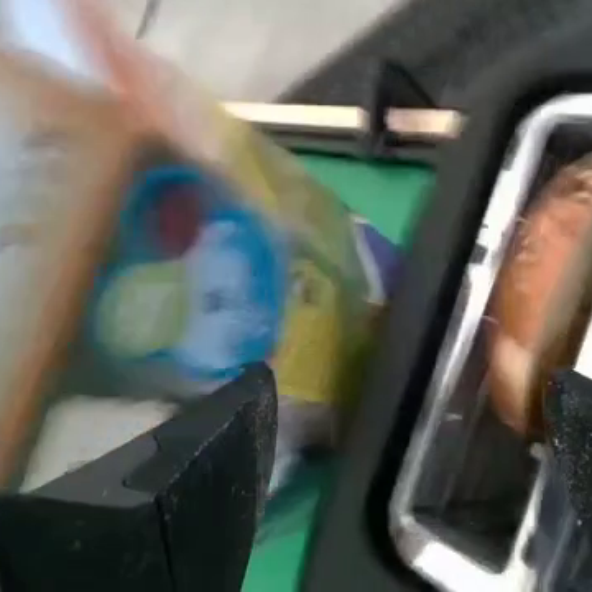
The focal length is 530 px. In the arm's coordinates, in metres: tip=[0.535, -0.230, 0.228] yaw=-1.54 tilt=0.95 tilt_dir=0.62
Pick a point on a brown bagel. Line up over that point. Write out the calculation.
Brown bagel: pixel (566, 231)
Where the gripper would land: (511, 422)
Error right in the image: about 0.025 m
Error up in the image: about 0.050 m
Image right, in the arm's axes = (cos(yaw), sin(yaw)) = (cos(-1.54), sin(-1.54)) = (0.031, -1.000)
Image up, in the arm's axes = (-sin(yaw), cos(yaw)) = (1.000, 0.031)
Move = error right * image right + error up * image up = 0.025 * (0.031, -1.000) + 0.050 * (1.000, 0.031) = (0.051, -0.023) m
Goal = tip + move = (0.535, -0.230) + (0.051, -0.023) = (0.586, -0.253) m
Length of the move = sqrt(0.051^2 + (-0.023)^2) = 0.056 m
Lined up to begin with (within 0.02 m)? 0.056 >= 0.02, so no
